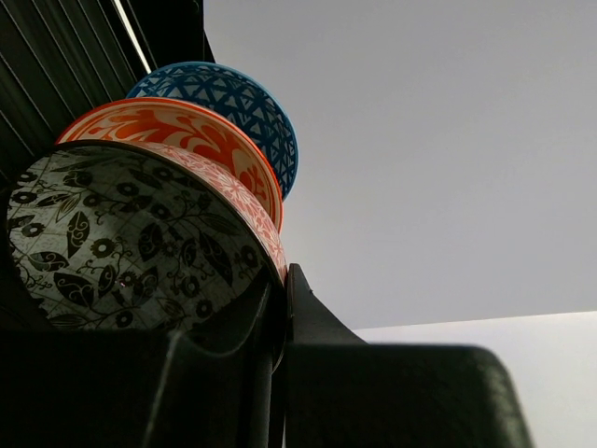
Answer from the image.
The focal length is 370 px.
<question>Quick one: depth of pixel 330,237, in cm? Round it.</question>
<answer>About 66 centimeters from the camera.</answer>
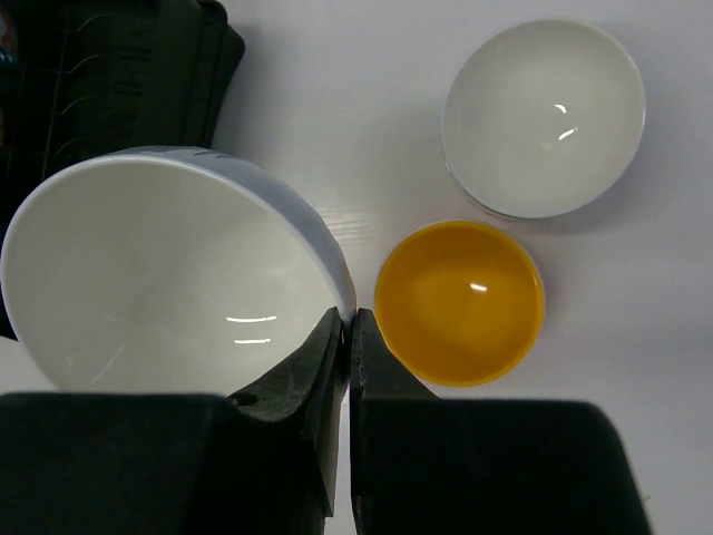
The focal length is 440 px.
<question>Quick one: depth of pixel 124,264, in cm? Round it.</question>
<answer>About 17 centimeters from the camera.</answer>
